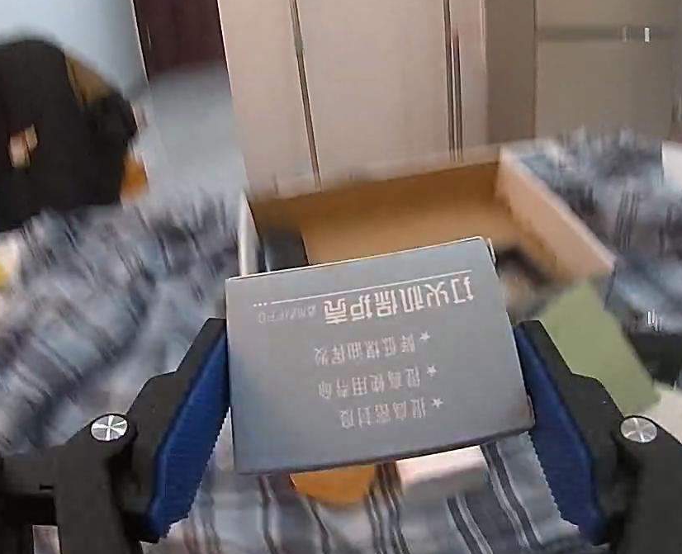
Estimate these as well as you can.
Comparing how far pixel 506,542 and pixel 371,415 are from the camera, the nearer is pixel 371,415.
Pixel 385,45 is farther from the camera than pixel 78,74 by 0.36 meters.
The depth of pixel 431,58 is 1.68 meters.
From the lens, pixel 437,152 is about 1.89 meters away.
The image puts pixel 177,176 at a depth of 2.40 meters.
